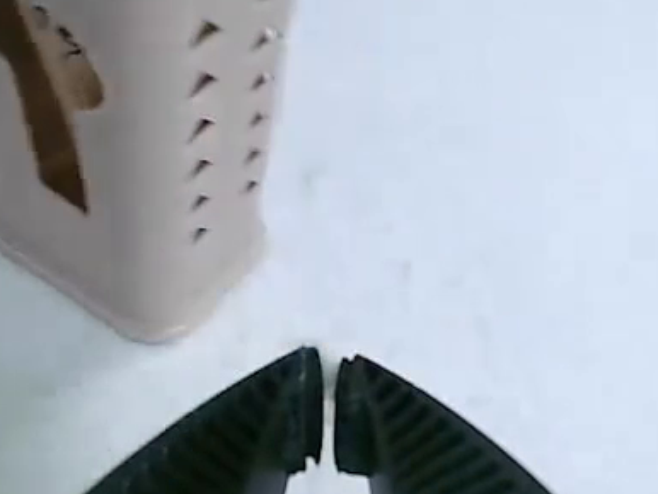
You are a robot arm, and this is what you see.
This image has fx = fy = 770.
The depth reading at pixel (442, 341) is 295 millimeters.
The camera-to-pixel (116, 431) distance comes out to 260 millimeters.
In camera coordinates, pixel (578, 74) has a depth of 407 millimeters.
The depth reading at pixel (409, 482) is 101 millimeters.
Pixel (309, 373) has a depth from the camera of 132 millimeters.
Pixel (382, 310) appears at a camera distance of 301 millimeters.
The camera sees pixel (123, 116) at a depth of 195 millimeters.
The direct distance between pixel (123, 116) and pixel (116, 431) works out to 116 millimeters.
